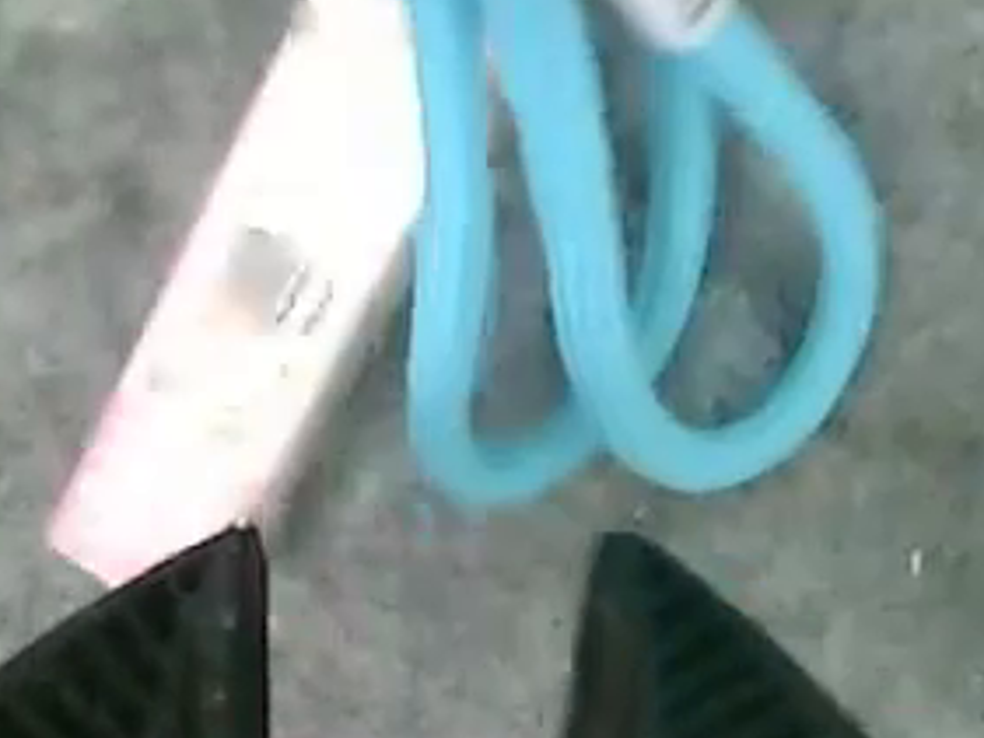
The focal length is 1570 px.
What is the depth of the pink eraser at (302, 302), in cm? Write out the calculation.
Physical size ≈ 2.0 cm
Opposite edges: (184, 245), (379, 339)
Apparent size = √((379 − 184)² + (339 − 245)²) = 216 px
Depth = focal length × physical size ÷ apparent size = 1570 × 2.0 ÷ 216 = 14.5 cm
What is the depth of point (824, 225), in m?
0.144
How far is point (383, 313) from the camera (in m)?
0.148
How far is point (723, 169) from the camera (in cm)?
14.6
